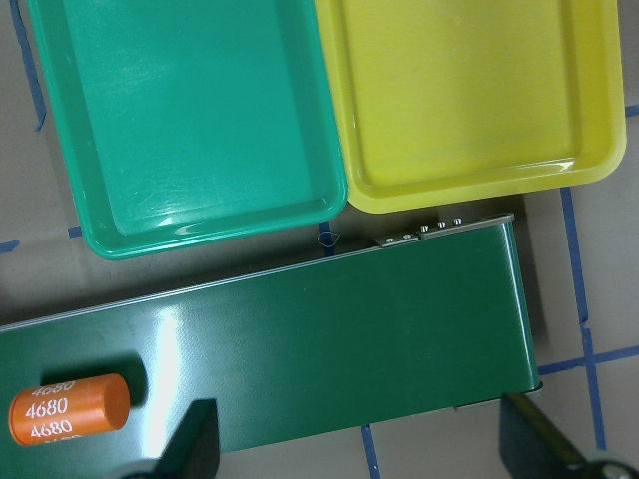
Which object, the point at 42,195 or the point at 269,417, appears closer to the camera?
the point at 269,417

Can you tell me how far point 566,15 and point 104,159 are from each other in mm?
455

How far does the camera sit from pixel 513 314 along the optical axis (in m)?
0.396

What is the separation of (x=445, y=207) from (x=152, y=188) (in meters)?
0.285

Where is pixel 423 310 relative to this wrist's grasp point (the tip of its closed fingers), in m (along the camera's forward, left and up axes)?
(0.234, -0.075, -0.003)

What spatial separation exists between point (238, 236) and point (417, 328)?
0.591 ft

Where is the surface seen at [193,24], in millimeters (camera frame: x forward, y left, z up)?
(430, 119, 200)

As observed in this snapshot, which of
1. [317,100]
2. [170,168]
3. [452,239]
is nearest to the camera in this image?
[452,239]

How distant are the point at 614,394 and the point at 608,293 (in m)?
0.108

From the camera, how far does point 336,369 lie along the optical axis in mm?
399

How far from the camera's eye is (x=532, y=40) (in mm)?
433

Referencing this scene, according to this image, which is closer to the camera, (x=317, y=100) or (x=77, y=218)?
(x=317, y=100)

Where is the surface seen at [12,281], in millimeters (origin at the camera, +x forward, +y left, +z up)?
(462, 309, -42)

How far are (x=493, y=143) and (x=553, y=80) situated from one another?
8.0 centimetres

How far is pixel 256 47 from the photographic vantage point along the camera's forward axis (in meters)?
0.432

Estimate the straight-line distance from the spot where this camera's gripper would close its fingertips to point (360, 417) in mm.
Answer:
263

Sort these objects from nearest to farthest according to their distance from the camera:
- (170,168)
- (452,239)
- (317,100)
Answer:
(452,239) → (317,100) → (170,168)

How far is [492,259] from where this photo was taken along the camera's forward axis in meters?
0.390

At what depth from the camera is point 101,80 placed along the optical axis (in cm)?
43.6

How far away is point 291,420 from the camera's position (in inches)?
15.89

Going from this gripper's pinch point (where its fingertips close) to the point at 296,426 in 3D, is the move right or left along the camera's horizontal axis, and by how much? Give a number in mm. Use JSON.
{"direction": "left", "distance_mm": 34}

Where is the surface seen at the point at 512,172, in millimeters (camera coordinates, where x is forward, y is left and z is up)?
(439, -181, 64)

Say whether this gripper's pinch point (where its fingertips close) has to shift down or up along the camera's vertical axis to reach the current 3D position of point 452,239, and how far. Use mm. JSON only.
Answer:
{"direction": "up", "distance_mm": 57}

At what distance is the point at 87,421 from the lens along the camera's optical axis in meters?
0.377

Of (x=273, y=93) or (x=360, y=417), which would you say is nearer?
(x=360, y=417)

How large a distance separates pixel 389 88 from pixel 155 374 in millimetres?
335

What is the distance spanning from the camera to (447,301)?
15.51 inches
